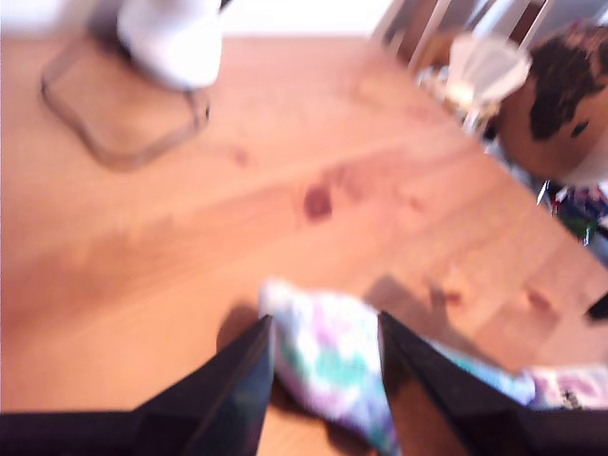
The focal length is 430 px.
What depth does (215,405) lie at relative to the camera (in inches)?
3.22

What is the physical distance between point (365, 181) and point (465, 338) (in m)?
0.16

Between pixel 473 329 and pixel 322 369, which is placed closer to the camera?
pixel 322 369

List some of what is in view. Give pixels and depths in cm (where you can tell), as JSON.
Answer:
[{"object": "stretched sock", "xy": [328, 366], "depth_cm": 21.9}, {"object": "cable", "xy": [116, 161]}]

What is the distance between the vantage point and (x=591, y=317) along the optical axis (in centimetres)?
22.6

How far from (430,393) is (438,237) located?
1.083 feet

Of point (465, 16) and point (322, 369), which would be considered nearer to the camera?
point (322, 369)

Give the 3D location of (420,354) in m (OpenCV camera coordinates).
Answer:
(0.025, 0.028, 0.101)

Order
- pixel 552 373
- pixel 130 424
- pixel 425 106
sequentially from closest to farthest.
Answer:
pixel 130 424 → pixel 552 373 → pixel 425 106

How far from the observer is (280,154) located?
37.3 centimetres

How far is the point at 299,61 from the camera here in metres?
0.48

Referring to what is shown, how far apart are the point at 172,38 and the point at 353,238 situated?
8.27 inches

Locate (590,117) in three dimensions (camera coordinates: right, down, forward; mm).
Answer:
(384, -166, 602)

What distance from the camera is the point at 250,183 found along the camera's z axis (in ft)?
1.10

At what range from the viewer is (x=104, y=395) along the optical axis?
8.23 inches

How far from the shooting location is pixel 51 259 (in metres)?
0.24

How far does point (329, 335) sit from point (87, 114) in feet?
0.77

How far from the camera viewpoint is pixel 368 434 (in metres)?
0.24
